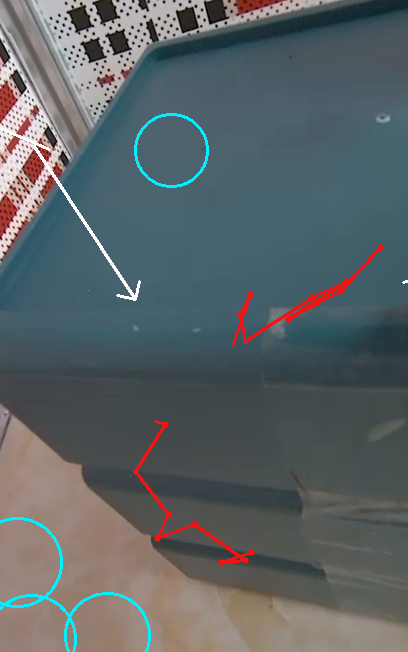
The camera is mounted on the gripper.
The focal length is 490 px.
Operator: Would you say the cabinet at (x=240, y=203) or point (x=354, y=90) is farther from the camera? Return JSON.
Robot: {"value": "point (x=354, y=90)"}
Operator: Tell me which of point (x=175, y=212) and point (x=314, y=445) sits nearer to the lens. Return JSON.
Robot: {"value": "point (x=314, y=445)"}
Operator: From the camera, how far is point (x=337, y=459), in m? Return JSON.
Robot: {"value_m": 0.117}
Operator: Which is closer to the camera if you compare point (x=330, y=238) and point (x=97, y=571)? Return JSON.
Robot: {"value": "point (x=330, y=238)"}
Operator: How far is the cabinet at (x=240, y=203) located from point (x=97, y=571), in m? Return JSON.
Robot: {"value_m": 0.258}
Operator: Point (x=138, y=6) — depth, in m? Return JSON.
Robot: {"value_m": 0.577}
